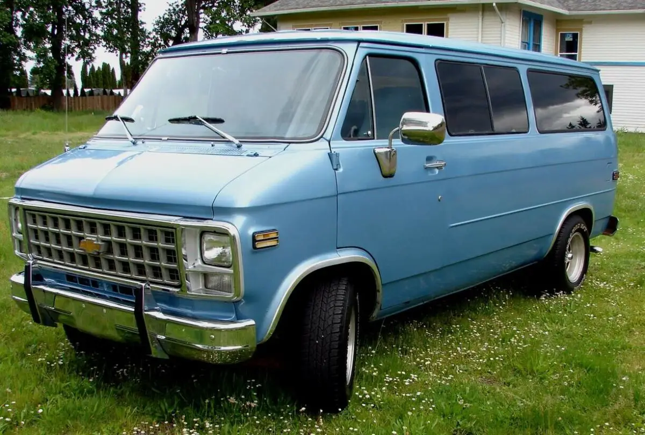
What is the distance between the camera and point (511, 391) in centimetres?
434

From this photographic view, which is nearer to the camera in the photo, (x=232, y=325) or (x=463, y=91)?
(x=232, y=325)

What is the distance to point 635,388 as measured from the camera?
169 inches

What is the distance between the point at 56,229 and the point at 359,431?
1994 millimetres

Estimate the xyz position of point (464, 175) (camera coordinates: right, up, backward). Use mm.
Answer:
(998, 299, -4875)

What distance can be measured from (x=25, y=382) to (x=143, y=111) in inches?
73.6

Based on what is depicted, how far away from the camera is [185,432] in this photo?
3.66 m

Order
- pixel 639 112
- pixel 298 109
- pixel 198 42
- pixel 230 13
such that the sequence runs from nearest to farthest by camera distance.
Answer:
1. pixel 298 109
2. pixel 198 42
3. pixel 639 112
4. pixel 230 13

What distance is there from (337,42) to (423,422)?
228 cm

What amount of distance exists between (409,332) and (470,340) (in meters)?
0.45

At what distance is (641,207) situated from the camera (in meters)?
10.9

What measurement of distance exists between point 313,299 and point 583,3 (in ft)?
81.5

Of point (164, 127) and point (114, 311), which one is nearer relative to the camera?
point (114, 311)

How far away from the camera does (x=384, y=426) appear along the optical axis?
3.81 meters

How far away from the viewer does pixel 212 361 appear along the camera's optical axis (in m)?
3.35

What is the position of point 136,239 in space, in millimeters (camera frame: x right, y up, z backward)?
(-945, -109, -3510)

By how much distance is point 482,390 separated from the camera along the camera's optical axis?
14.1ft

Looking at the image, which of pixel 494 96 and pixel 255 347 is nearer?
pixel 255 347

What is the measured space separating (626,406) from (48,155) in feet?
50.6

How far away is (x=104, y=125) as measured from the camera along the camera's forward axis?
4.79m

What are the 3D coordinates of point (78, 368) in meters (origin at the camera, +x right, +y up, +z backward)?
(-1.60, -0.99, -4.53)

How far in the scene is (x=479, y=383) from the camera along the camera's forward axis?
4453mm

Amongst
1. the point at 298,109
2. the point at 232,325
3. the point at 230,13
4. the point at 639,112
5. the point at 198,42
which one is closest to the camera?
the point at 232,325
